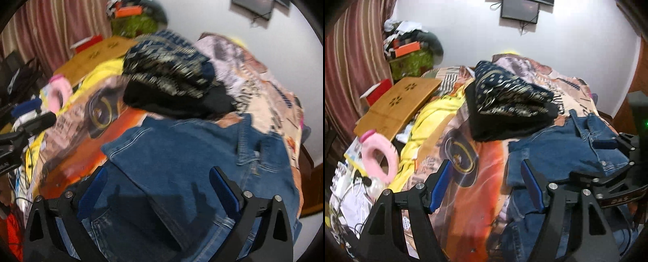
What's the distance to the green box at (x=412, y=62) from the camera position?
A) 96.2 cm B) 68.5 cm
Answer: A)
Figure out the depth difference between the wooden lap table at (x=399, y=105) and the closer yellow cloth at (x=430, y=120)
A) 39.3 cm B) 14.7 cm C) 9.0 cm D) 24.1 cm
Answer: B)
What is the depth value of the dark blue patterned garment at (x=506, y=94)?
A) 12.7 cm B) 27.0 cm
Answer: B)
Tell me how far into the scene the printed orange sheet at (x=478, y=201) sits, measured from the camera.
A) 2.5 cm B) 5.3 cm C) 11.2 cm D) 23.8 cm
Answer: D)
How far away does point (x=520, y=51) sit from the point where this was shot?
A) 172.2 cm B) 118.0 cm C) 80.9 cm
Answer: B)
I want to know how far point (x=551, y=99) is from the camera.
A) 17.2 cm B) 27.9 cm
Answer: B)
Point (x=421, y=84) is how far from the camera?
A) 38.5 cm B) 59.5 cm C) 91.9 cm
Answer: B)
